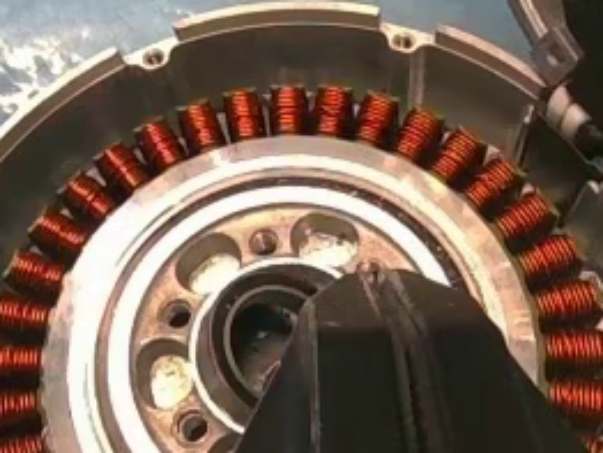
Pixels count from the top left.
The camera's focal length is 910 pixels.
Give me the range from the camera to the spot at pixel (472, 258). (in meters)
Answer: 0.116 m
From the camera's point of view, is the spot at pixel (58, 1) or the motor housing near (118, 410) farther away?
Answer: The spot at pixel (58, 1)
Estimate the distance between the camera and the spot at pixel (539, 318). (in meters)
Answer: 0.114 m
depth from camera for the spot at pixel (302, 369)
(in meters)
Answer: 0.078 m
